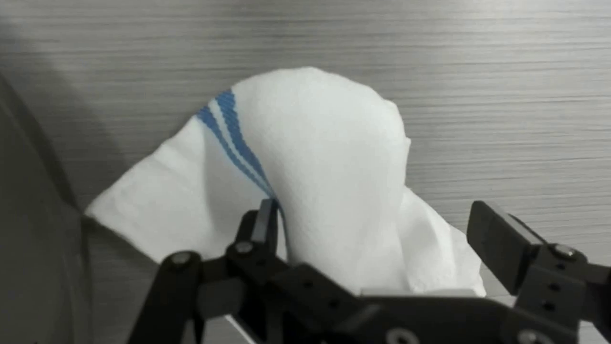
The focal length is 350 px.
Given the surface at (81,293) and the surface at (353,102), return the one farther from the camera.
Answer:
The surface at (81,293)
How far away from the viewer does the surface at (146,331) sit in cm?
Answer:
Approximately 7.9 centimetres
If I'm looking through this camera, how far away is the surface at (434,318) in cm?
Answer:
Approximately 8.9 centimetres
Of the surface at (574,153) and the surface at (359,136), which is a longer way from the camera?
Answer:
The surface at (574,153)
